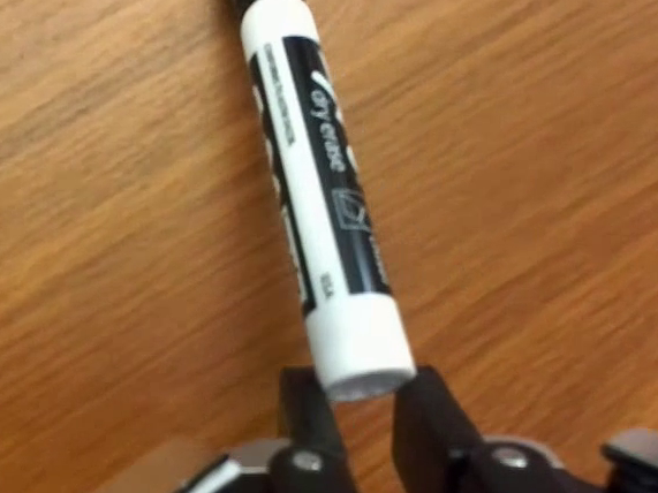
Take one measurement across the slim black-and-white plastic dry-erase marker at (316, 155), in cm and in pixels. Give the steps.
Physical size ~ 1.7 cm
Edge pixels: (271, 167), (349, 147)
Size in the image = sqrt((349 - 271)**2 + (167 - 147)**2) = 81 px
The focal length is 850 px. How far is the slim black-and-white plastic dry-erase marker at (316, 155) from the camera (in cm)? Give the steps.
Depth = focal length * physical size / size in the image = 850 * 1.7 / 81 = 17.8 cm
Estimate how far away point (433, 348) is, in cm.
22.5
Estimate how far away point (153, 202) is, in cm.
21.2
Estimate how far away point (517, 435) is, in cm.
23.0
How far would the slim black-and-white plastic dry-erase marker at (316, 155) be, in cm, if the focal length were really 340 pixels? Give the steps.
Depth = focal length * physical size / size in the image = 340 * 1.7 / 81 = 7.1 cm
